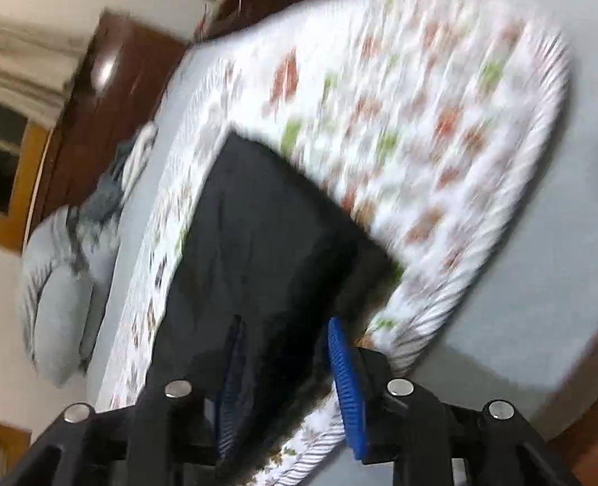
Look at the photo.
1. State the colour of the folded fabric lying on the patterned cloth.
The folded fabric is black.
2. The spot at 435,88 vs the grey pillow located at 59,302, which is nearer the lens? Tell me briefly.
Looks like the spot at 435,88.
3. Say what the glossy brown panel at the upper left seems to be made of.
It seems to be made of polished wood.
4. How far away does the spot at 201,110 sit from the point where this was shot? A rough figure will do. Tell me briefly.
Depth: 24 inches.
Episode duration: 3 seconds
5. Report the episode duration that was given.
3 seconds
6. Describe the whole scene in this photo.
A black gripper reaches in from the bottom edge over a pale grey surface that looks like a bed. A dark piece of folded fabric lies on a white quilted cloth with a floral pattern. Grey pillows and a dark brown wooden panel can be seen at the upper left.
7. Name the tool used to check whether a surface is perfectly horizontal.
A spirit level
